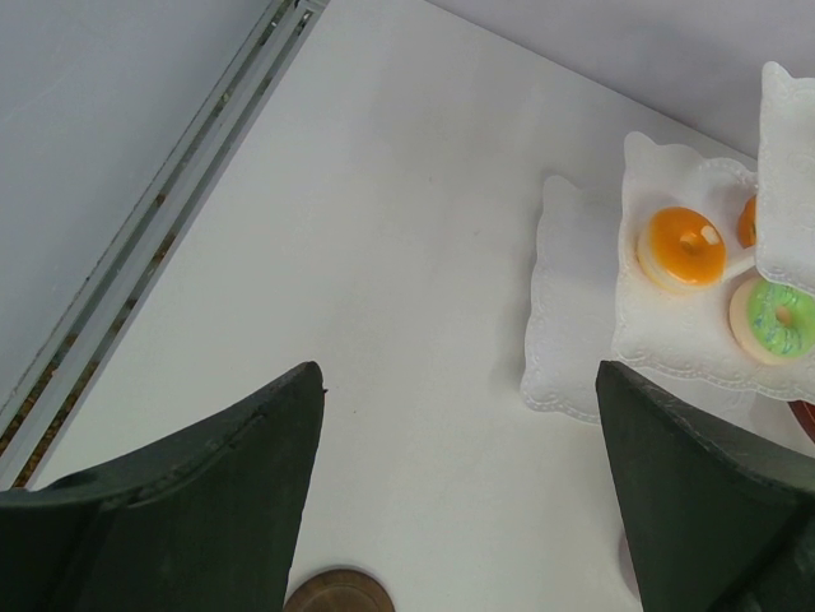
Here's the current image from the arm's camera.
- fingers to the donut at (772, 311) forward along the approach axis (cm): 17
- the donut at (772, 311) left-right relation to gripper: right
